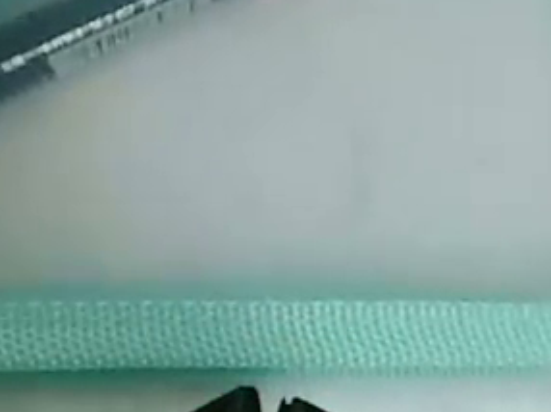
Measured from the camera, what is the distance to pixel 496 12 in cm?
15.6

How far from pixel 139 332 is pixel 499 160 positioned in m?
0.068

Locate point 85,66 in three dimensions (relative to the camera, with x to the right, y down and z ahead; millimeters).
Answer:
(-31, -23, 147)

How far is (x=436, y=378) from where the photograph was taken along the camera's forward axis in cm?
14.1

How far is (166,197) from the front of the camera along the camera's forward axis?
0.144 metres

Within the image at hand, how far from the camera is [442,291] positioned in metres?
0.144

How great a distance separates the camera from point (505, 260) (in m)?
0.146

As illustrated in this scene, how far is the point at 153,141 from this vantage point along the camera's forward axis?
146 mm

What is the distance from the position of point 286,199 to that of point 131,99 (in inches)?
1.19

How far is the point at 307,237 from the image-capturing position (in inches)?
5.69

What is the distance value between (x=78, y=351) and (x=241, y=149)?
0.043 m

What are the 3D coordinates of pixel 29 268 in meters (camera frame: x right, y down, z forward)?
(-0.039, 0.010, 0.140)

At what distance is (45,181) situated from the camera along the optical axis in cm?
14.3

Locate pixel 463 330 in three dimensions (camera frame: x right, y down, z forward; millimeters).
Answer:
(31, 20, 139)

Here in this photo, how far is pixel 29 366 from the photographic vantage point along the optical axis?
0.433 feet

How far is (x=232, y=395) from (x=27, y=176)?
0.160ft
